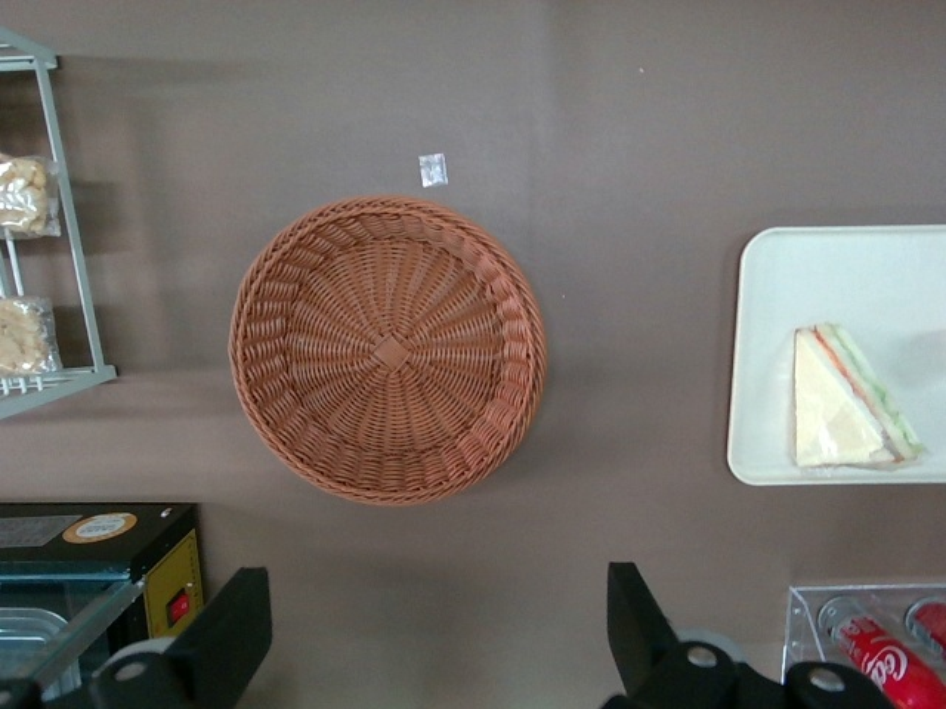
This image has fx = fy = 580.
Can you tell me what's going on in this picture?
A round wicker basket sits on a grey surface, with a wrapped sandwich on a white tray, red cans in a clear container, bagged food on a rack and a black and yellow device around it.
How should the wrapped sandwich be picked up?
Gently, without squeezing it
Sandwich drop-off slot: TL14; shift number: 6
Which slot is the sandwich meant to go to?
The sandwich should go to slot TL14.
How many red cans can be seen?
Two cans
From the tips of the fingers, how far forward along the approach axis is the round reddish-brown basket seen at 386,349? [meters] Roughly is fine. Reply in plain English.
0.42 metres or so.
